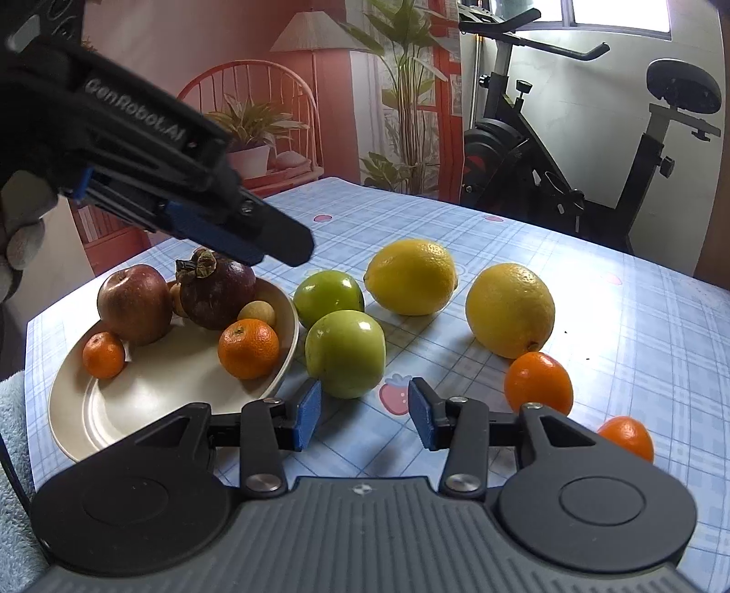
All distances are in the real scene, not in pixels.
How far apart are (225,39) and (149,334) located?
0.811 metres

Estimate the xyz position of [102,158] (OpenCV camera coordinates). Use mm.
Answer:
(-86, -49, 82)

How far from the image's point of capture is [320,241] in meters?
0.380

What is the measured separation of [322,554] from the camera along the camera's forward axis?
0.134ft

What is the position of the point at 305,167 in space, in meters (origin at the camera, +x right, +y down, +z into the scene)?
(-0.156, -0.383, 0.890)

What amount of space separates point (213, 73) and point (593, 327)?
0.917m

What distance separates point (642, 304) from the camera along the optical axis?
0.773ft

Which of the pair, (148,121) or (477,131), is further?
(477,131)

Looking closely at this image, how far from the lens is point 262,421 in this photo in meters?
0.083

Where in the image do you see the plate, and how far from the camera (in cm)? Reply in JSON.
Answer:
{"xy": [151, 402], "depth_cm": 18.9}

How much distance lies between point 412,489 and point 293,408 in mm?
56

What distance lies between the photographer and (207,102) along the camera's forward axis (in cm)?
68.8

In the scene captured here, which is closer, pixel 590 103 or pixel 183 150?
pixel 183 150

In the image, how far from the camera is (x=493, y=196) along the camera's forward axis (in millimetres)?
1100

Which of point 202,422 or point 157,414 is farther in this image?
point 157,414

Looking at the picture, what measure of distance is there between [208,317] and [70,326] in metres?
0.225

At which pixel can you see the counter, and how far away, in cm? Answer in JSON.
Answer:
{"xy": [639, 319], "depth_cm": 21.8}

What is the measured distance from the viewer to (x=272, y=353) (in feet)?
0.636

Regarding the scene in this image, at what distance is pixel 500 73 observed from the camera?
870 millimetres
